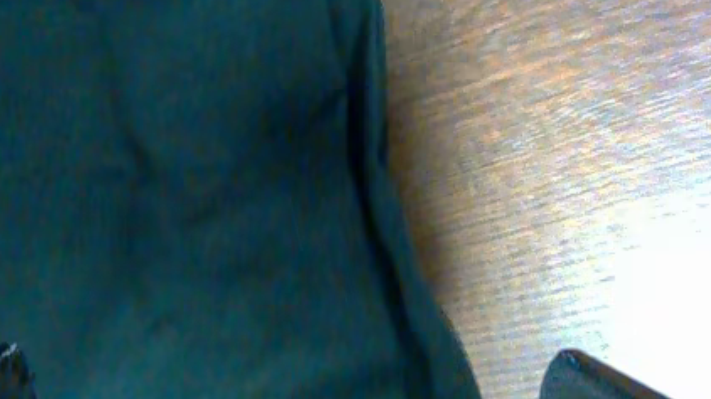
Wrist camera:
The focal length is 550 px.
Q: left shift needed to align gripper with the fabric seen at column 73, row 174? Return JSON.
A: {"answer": true}
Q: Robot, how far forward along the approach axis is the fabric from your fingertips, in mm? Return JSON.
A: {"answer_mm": 71}
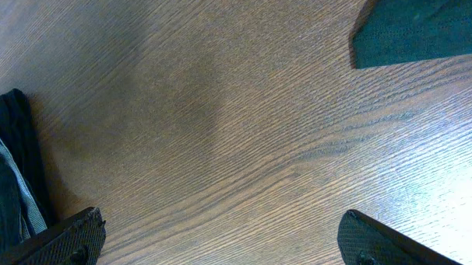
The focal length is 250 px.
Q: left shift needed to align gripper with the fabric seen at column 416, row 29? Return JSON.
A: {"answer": false}
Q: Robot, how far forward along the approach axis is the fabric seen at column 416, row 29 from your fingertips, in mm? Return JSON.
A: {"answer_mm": 126}
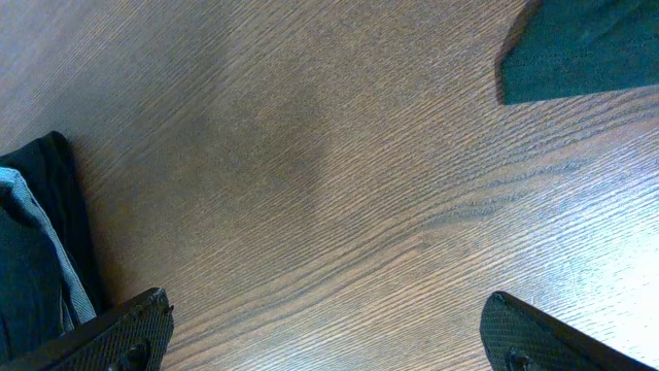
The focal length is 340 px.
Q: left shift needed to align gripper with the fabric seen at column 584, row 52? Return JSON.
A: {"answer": false}
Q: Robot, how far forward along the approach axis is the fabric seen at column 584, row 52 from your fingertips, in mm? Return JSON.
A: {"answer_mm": 125}
